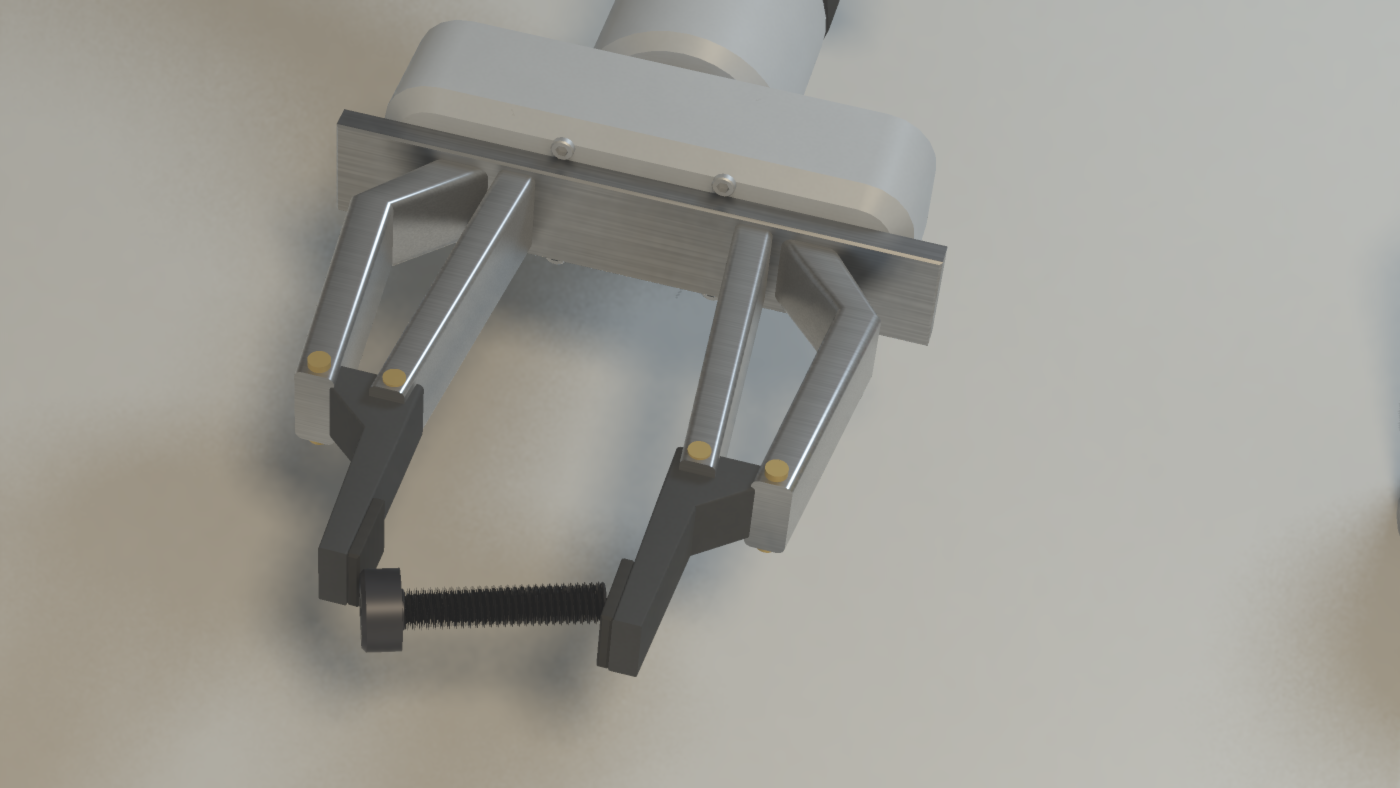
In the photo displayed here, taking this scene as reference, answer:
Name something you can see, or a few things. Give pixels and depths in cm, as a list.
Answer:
- bolt (465, 607): 57.9 cm

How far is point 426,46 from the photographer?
2.196 feet

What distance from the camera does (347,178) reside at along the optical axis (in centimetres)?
66.6

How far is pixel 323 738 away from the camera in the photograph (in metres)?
0.663

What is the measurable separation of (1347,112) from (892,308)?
268 mm

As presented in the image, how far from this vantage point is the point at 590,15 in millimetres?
858

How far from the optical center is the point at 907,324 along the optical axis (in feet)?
2.148

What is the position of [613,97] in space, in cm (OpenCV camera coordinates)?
(-1.8, -6.1, 65.8)

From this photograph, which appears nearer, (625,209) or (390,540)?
(625,209)

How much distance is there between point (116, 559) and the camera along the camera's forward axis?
69.1cm

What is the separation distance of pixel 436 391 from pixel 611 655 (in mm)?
76

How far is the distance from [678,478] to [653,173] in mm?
80

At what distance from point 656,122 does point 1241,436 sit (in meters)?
0.195

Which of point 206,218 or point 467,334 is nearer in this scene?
point 467,334

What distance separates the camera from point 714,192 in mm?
651

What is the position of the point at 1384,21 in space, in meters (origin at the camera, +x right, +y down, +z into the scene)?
(0.195, -0.106, 0.909)

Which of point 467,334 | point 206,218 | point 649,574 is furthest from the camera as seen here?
point 206,218

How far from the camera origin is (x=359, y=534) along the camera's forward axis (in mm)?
583
